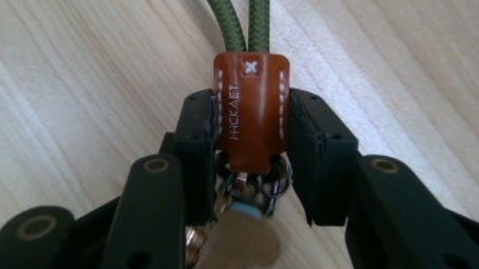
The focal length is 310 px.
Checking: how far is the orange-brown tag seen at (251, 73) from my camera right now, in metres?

0.092 metres

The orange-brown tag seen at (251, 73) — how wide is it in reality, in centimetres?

2.1 centimetres

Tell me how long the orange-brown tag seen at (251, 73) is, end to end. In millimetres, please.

36 millimetres

